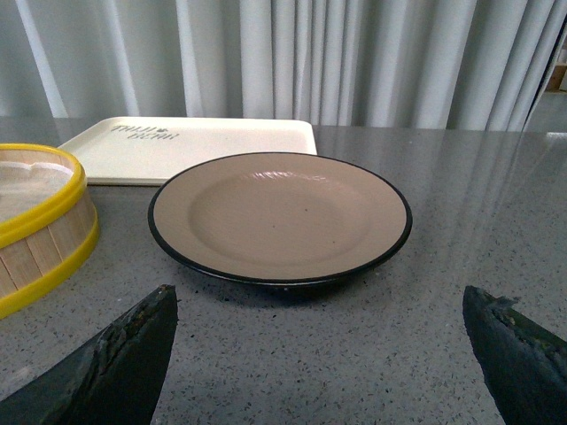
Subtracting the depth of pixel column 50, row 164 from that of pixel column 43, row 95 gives 0.35m.
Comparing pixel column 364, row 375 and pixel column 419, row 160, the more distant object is pixel column 419, row 160.
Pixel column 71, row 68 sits 0.67m from the camera.
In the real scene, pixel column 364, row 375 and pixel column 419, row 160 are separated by 0.41m, point to point.
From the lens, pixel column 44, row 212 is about 0.26m away.
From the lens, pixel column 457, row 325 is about 0.25m away.
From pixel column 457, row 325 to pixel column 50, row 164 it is 0.40m.
